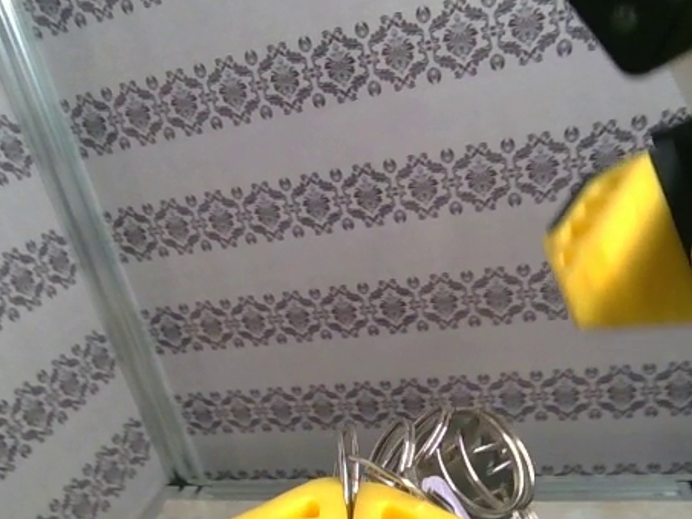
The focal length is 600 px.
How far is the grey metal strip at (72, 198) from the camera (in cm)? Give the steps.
Actual span ≈ 4.6 cm
Edges: (55, 206), (91, 191)
Span in pixels = √((91 - 55)² + (206 - 191)²) = 39 px
Depth = focal length · actual span / span in pixels = 600 · 4.6 / 39 = 70.8 cm
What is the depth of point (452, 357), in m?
0.705
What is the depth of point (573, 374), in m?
0.677
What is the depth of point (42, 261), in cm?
69.0
